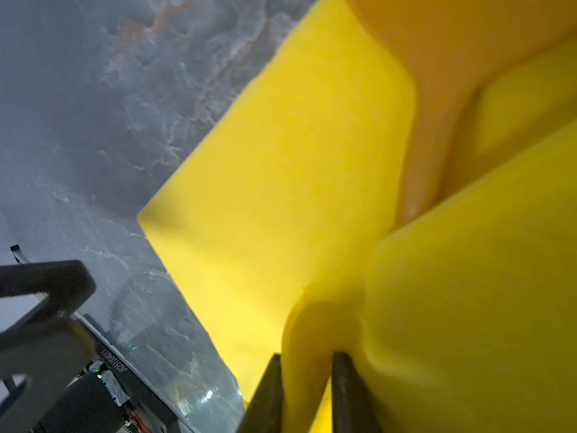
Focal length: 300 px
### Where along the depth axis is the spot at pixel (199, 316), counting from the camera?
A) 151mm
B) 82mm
A

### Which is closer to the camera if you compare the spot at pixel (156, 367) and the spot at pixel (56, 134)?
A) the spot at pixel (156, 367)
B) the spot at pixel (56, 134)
B

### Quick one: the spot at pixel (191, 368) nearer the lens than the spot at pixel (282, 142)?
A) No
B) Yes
A

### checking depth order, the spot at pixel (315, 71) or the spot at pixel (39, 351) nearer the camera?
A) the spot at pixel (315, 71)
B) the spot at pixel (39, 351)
A

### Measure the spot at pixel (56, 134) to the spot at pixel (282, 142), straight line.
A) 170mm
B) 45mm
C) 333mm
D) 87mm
A

